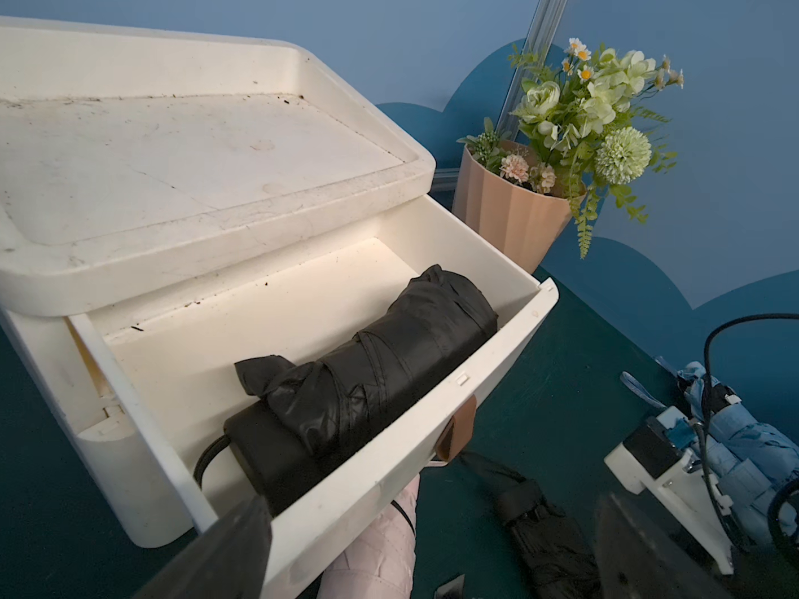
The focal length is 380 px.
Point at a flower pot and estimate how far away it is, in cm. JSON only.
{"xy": [519, 219], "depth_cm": 52.5}
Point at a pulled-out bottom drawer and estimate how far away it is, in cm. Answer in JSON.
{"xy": [290, 304], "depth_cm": 26.8}
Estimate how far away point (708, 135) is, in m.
0.55
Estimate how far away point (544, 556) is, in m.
0.32
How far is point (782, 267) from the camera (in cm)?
52.2
